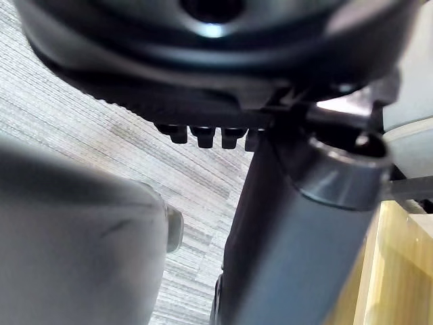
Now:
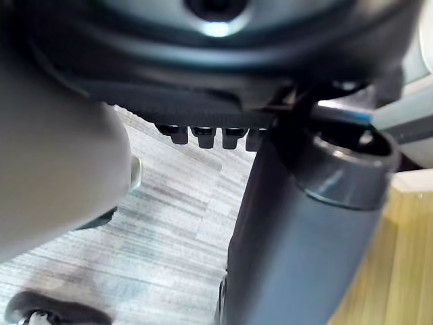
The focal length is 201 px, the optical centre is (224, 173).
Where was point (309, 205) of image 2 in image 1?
moved
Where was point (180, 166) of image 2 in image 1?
[184, 191]
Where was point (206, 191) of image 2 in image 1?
[211, 223]
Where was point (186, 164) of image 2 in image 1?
[190, 189]
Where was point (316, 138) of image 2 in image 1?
on the gripper
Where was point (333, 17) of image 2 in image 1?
on the gripper
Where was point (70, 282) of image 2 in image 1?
out of view
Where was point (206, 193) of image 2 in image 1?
[211, 224]
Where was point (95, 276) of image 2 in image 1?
out of view
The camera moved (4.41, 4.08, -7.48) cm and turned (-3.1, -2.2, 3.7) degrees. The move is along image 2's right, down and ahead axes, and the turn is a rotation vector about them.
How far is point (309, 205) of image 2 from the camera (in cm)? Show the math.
Same point in image 1: it moved, so can't triangulate
Depth ≈ 4.2 cm
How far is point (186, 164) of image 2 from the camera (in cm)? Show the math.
Same point in image 1: (190, 189)
Lens distortion: small
Corrected for the turn = (190, 189) rotated by (3.1, 2.2, -3.7) degrees = (199, 180)
Shift in y = 180 - 164 = 16 px
Pixels from centre = 180 - 173 = 7 px
Depth = (focal length * move down - pixels from centre * move ahead) / shift = (201 * 4.08 - 7 * (-7.48)) / 16 = (820.08 - (-52.36)) / 16 = 872.44 / 16 = 54.5 cm
